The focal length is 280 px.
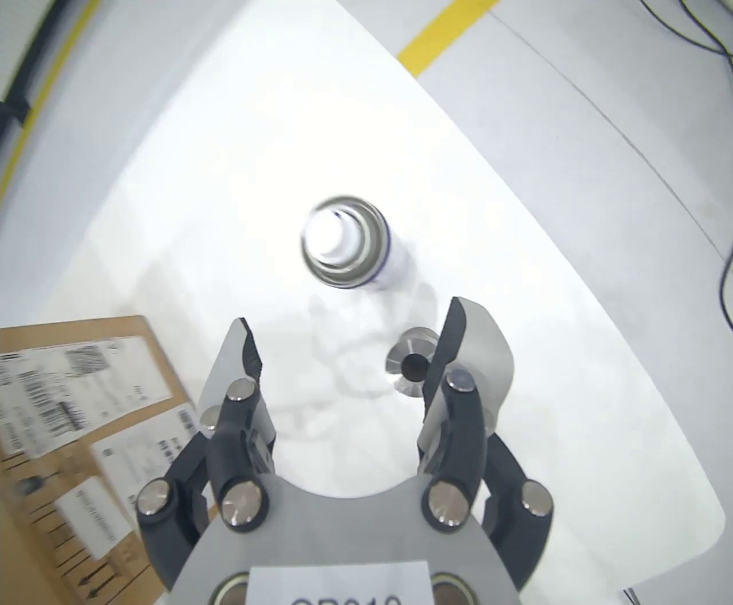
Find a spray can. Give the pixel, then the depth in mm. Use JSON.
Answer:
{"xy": [346, 249], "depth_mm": 121}

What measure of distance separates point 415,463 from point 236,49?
0.405 metres

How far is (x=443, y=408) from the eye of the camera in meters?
0.076

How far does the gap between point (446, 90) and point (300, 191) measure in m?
0.809

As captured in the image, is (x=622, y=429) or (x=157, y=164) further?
(x=157, y=164)

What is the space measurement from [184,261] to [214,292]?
0.155ft

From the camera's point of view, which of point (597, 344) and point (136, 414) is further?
point (136, 414)

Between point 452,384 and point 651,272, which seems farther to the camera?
point 651,272

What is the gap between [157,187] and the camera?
0.906 ft

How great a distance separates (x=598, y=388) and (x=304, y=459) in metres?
0.244

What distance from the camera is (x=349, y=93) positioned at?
0.715ft

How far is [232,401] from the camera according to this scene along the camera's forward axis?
0.084 m

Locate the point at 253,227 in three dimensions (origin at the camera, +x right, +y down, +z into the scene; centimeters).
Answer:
(-9.5, -7.1, 25.1)

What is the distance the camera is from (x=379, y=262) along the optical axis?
0.134 meters

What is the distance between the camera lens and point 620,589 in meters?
0.195

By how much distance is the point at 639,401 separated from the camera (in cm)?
18.1

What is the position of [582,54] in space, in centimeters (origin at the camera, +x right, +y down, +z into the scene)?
(59.8, -67.6, 65.4)

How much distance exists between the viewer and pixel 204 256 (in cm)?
26.8
